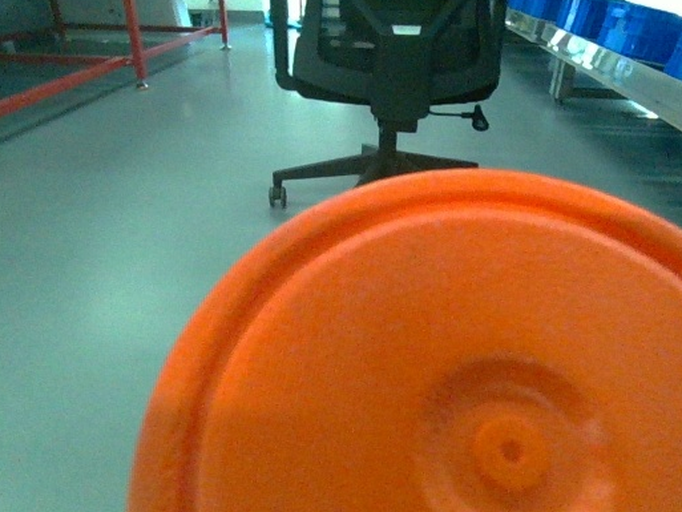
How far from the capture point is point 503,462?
2.87 inches

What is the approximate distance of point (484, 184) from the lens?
84 millimetres

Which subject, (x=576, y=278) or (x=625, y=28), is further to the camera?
(x=625, y=28)

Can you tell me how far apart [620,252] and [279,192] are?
152.5 centimetres

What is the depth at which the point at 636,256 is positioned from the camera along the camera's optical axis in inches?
3.03

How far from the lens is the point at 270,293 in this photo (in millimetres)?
80

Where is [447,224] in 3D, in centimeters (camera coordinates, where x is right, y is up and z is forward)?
(1.6, 0.5, 8.0)

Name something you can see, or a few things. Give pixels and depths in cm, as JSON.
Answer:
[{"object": "big orange plastic disc", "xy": [475, 391], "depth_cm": 7.6}]

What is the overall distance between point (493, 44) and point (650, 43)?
2.651 feet

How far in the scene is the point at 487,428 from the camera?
7.5 cm

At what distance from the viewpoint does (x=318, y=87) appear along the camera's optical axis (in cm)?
120.1

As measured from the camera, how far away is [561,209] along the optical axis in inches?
3.16

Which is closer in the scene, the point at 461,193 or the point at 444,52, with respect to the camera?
the point at 461,193

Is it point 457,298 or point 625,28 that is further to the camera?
point 625,28

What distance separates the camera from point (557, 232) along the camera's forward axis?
7.8cm

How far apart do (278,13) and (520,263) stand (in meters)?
1.456

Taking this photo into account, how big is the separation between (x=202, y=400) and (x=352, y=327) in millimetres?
24

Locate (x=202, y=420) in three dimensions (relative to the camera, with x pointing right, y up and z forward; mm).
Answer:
(-19, -23, 76)
